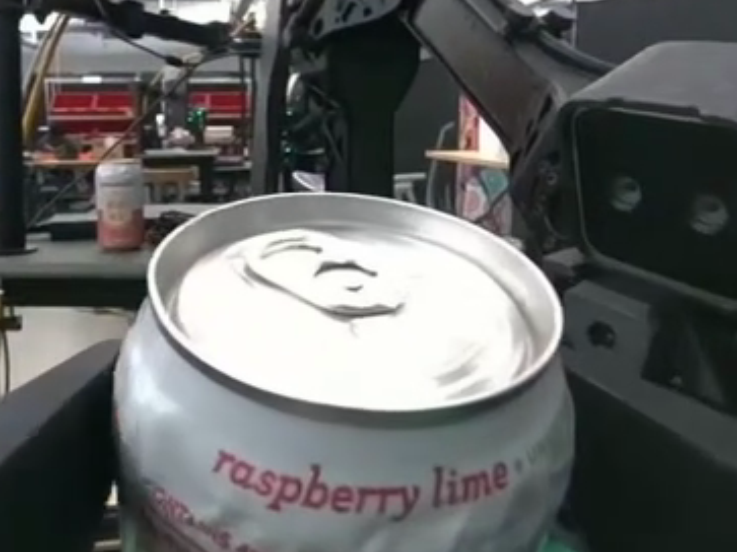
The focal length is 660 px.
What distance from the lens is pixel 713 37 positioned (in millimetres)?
2795

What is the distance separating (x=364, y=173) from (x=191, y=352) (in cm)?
38.7

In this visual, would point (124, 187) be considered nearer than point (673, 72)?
No

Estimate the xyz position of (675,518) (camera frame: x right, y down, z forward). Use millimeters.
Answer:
(34, 27, 80)

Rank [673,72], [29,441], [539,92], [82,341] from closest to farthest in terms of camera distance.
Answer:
[29,441]
[673,72]
[539,92]
[82,341]

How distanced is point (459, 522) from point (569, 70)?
266 millimetres

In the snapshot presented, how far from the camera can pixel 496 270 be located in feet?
0.32

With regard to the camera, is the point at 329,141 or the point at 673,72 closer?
the point at 673,72

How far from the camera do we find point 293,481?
0.07 metres

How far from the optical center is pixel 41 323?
127.03 inches

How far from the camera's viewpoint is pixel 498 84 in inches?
12.09

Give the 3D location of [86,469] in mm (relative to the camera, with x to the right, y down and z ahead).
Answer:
(-37, 26, 83)

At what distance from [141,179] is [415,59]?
547 mm

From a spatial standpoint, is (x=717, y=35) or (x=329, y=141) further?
(x=717, y=35)

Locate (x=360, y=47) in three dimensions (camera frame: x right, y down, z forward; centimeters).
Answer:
(-0.6, -14.7, 42.3)

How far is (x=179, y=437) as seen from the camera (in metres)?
0.07

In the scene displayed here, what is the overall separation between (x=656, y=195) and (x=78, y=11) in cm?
88.6

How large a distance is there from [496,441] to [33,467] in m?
0.05

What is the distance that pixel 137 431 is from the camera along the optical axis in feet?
0.25

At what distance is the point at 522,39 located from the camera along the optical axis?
30.9 cm

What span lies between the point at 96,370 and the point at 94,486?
0.02m

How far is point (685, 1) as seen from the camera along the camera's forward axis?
290.6 centimetres

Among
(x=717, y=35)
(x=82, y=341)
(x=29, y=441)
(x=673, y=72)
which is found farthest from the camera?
(x=82, y=341)
